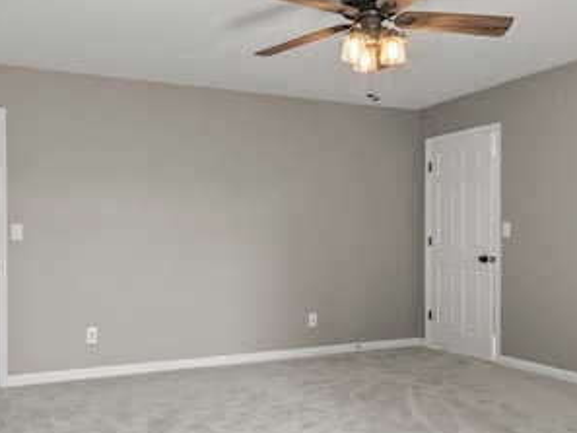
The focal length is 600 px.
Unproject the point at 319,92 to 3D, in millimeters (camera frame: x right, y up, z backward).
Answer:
(275, 1150, -5649)

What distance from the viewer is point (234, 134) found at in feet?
18.1

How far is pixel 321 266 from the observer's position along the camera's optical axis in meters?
5.89

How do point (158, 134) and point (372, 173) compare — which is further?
point (372, 173)

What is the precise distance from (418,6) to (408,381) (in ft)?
9.14

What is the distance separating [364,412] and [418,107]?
11.6 ft

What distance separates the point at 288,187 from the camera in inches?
228

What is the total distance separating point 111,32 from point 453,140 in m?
3.50

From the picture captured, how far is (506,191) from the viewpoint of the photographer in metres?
5.41

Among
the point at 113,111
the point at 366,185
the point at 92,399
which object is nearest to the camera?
the point at 92,399

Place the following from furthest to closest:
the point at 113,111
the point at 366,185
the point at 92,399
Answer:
the point at 366,185 > the point at 113,111 > the point at 92,399

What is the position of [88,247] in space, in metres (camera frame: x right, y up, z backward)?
(-1.66, -0.26, -4.86)

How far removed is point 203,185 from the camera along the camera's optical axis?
5359mm

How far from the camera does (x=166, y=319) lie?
5123mm

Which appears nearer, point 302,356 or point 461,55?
point 461,55

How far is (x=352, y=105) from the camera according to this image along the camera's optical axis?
6.16m

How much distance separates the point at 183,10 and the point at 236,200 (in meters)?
2.22

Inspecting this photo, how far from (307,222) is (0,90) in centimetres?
293

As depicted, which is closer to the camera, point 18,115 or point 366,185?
point 18,115

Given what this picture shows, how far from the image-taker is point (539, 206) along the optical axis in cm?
512

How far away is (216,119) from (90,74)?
1156 millimetres

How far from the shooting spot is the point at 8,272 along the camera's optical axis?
4.55 m

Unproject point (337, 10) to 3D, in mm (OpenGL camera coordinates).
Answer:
(219, 956, -2848)
